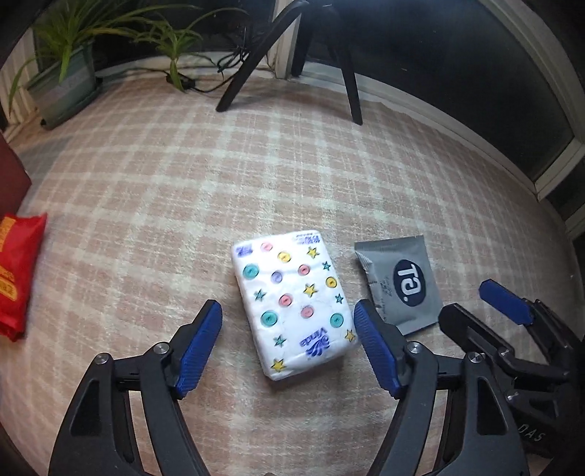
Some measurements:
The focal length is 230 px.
Input: How wide do my fingers need to spread to hold the white tissue pack, in centimeters?
Output: 5.1 cm
Input: The flat grey sachet is how far from the camera, in centimeters?
Output: 14.7 cm
Input: Estimate the camera's range to the white tissue pack. (Unit: centimeters)
Output: 10.7 cm
